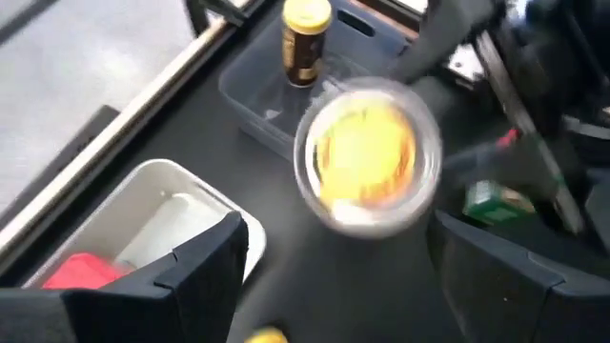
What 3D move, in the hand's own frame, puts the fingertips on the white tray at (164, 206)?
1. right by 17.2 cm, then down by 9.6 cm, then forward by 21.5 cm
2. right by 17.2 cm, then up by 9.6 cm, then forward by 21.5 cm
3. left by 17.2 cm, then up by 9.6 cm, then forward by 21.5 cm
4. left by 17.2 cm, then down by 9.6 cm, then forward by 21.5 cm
4. left by 17.2 cm, then down by 9.6 cm, then forward by 21.5 cm
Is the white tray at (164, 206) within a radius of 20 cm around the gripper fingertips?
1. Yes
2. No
2. No
